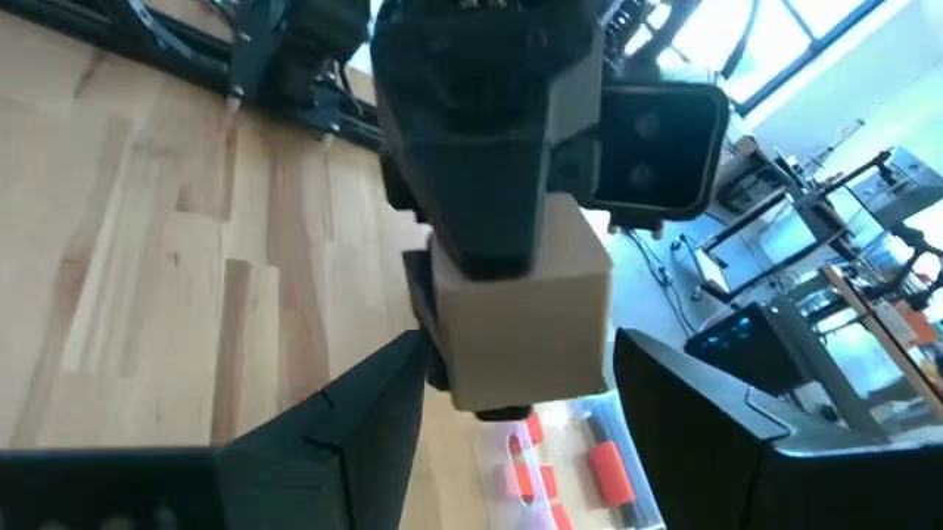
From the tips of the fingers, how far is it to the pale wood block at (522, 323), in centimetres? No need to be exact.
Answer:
Looks like 2 cm.
